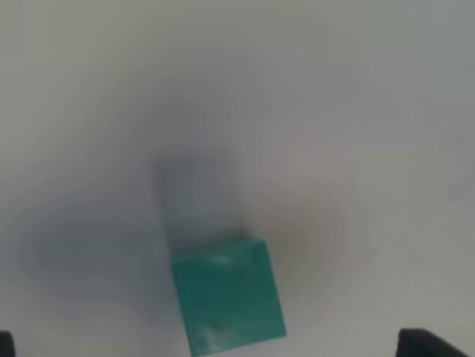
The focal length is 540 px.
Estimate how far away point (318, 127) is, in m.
0.268
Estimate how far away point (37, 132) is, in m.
0.259
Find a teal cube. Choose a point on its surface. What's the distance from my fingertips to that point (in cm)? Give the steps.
Where the fingertips would meet: pixel (212, 347), depth ≈ 12.4 cm
Teal cube: pixel (227, 293), depth ≈ 22.4 cm
Forward = object depth - fingertip depth = 22.4 - 12.4 = 10.0 cm
Right of the fingertips ≈ 0.9 cm
Down from the fingertips ≈ 0.2 cm
Straight-line distance = sqrt(forward^2 + right^2 + down^2) = sqrt(10.0^2 + 0.9^2 + 0.2^2) = 10.0 cm
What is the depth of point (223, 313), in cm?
22.4
